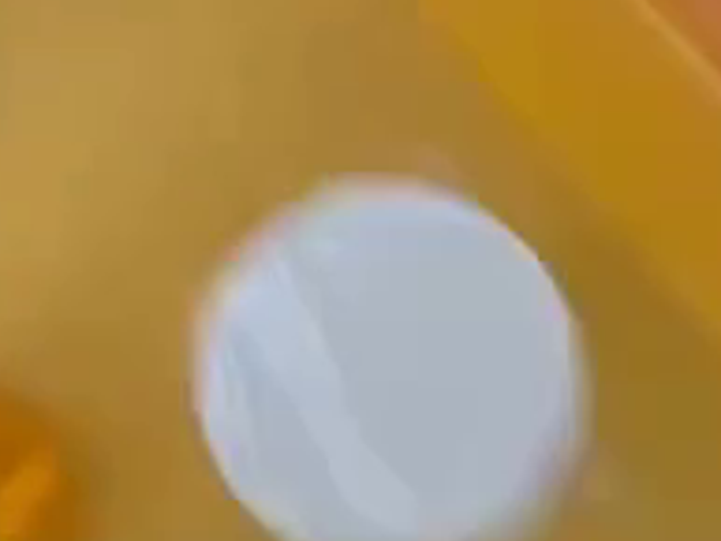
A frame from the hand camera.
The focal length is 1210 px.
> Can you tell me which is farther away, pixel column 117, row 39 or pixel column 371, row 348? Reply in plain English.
As for pixel column 117, row 39 and pixel column 371, row 348, the farther away is pixel column 117, row 39.
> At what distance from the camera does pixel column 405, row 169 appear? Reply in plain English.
Pixel column 405, row 169 is at a depth of 0.208 m.
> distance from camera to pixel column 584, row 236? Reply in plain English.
The range from the camera to pixel column 584, row 236 is 0.207 m.
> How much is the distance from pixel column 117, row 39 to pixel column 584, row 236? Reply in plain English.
Taking depth into account, pixel column 117, row 39 and pixel column 584, row 236 are 0.086 m apart.
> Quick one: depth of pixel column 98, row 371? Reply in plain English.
Seen from the camera, pixel column 98, row 371 lies at a depth of 0.208 m.
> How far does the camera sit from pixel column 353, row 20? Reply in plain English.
Seen from the camera, pixel column 353, row 20 lies at a depth of 0.208 m.
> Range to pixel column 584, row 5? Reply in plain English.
Measured from the camera, pixel column 584, row 5 is 0.208 m away.
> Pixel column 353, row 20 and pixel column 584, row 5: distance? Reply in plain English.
The straight-line distance between pixel column 353, row 20 and pixel column 584, row 5 is 0.038 m.
